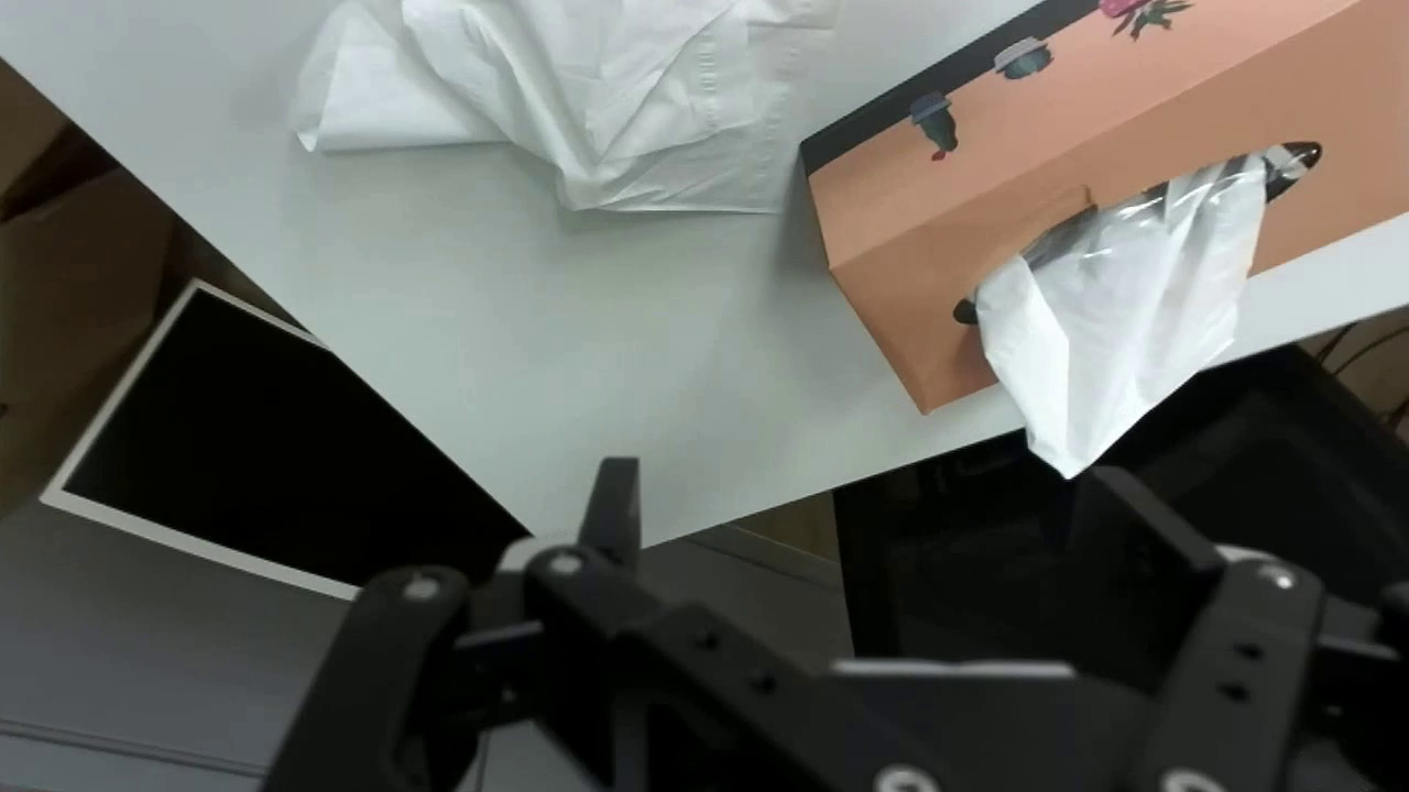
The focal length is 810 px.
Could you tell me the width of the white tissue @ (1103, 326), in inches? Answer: 5.0
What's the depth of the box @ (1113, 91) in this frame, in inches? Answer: 13.3
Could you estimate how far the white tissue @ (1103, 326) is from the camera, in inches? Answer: 14.2
